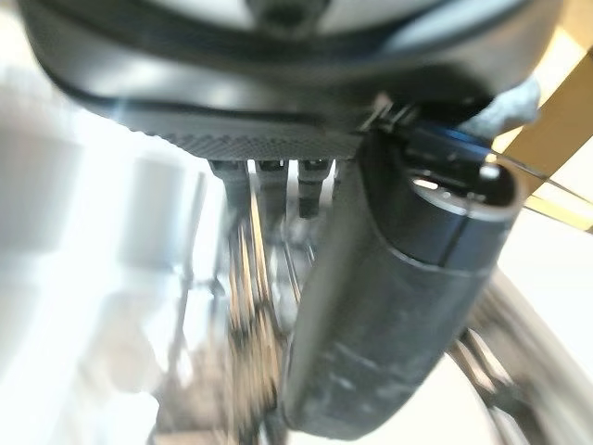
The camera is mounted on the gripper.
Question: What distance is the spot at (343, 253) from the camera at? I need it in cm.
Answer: around 6 cm

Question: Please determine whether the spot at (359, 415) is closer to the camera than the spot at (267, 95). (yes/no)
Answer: no

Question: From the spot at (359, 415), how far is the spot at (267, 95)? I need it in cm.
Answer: around 9 cm

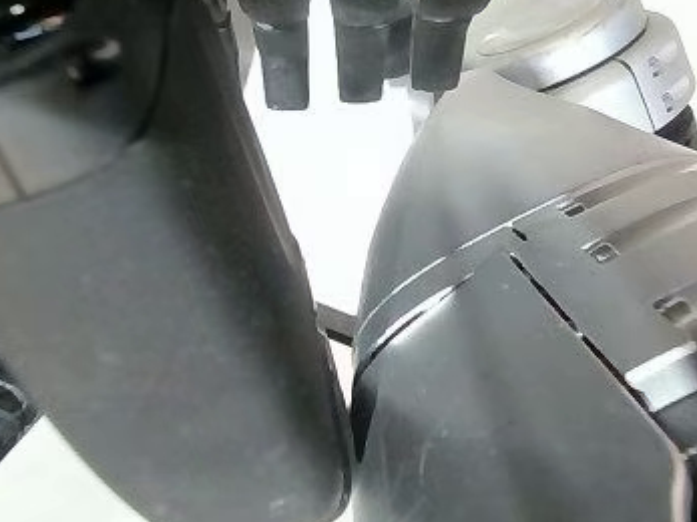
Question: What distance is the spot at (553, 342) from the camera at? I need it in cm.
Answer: around 10 cm

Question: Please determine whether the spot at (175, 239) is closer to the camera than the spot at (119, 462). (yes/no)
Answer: yes

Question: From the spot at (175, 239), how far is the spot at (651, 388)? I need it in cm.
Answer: around 7 cm

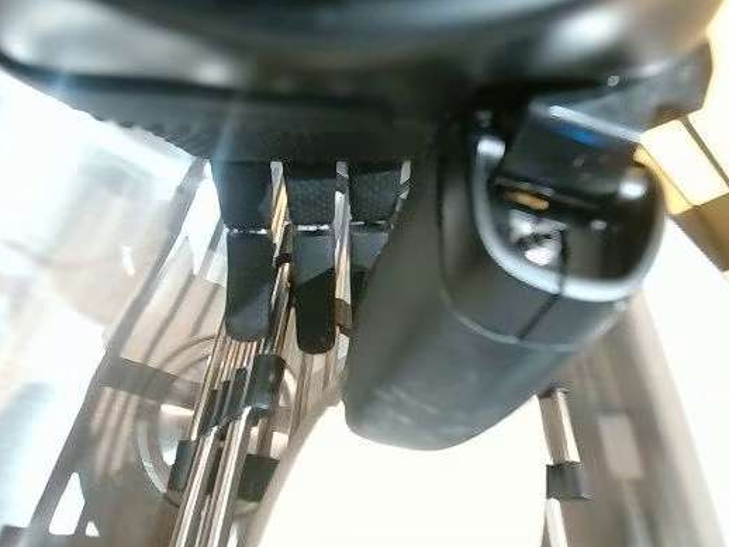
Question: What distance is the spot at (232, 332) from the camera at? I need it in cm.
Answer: around 12 cm

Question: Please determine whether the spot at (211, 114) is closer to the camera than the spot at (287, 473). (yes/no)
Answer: yes

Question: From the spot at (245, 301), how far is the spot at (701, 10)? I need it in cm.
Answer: around 11 cm

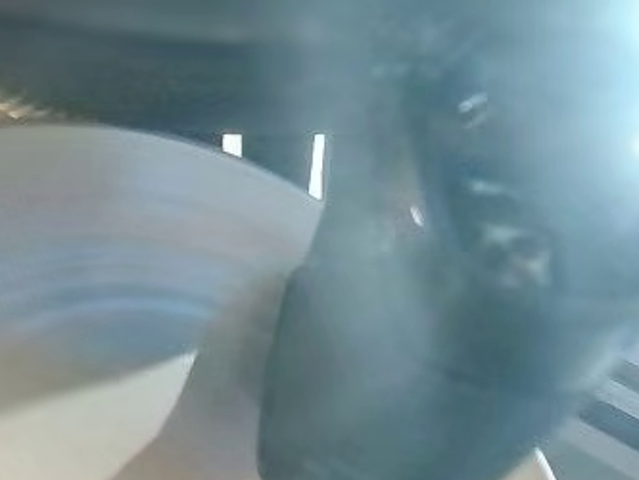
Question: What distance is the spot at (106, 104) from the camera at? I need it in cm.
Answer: around 8 cm

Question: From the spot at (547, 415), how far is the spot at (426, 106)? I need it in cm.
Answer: around 4 cm

